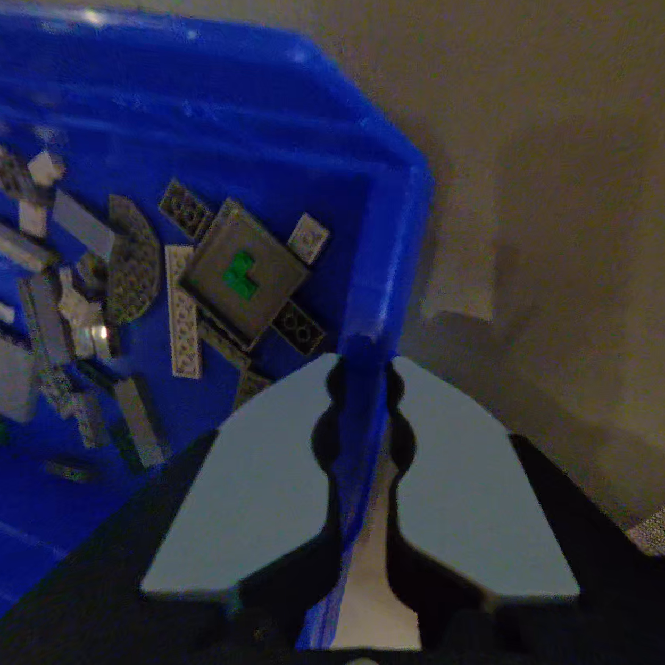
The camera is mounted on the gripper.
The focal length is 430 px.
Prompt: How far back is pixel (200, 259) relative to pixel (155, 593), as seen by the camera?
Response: approx. 5.4 in

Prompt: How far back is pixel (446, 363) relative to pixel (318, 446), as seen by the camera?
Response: approx. 3.5 in

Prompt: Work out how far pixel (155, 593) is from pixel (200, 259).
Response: approx. 6.1 in

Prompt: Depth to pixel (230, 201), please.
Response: approx. 7.4 in

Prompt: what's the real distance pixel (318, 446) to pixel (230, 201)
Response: approx. 5.0 in

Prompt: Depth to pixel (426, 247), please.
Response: approx. 7.2 in

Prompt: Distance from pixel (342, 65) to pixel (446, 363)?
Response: approx. 5.1 in

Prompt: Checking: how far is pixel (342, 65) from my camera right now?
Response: approx. 7.5 in

